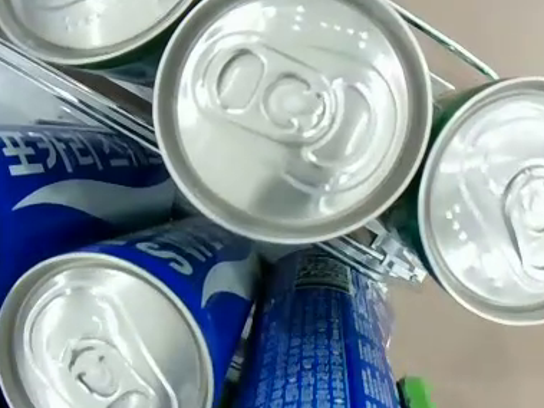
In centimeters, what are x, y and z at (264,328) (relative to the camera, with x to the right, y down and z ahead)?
(-0.2, 3.8, 15.4)

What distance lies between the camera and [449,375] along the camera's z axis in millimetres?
254

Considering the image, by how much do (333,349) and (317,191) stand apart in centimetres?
5.2

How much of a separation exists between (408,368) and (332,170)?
19.0 cm

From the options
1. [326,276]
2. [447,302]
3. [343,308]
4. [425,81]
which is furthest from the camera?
[447,302]

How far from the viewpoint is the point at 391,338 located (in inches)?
9.87

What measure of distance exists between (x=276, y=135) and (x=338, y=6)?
0.028 meters

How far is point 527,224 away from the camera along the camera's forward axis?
98mm

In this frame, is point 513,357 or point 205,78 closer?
point 205,78

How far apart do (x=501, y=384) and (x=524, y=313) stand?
185 mm

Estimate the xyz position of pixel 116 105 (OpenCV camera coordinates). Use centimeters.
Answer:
(-7.2, -4.6, 23.1)

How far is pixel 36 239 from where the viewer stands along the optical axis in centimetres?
11.0

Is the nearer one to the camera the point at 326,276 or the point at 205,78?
the point at 205,78

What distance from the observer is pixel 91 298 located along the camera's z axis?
96mm

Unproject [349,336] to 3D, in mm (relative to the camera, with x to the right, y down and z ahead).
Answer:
(22, 37, 140)

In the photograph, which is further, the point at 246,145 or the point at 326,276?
the point at 326,276

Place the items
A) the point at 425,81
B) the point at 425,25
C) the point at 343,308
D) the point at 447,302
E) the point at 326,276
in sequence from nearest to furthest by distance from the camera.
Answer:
the point at 425,81 < the point at 343,308 < the point at 326,276 < the point at 425,25 < the point at 447,302

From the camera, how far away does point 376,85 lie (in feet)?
0.316

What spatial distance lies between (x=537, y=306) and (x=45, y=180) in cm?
11.8

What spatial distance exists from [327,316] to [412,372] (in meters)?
0.130

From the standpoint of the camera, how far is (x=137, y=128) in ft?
0.760

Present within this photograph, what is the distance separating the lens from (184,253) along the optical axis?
0.394ft

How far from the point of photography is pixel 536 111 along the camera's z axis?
0.095m
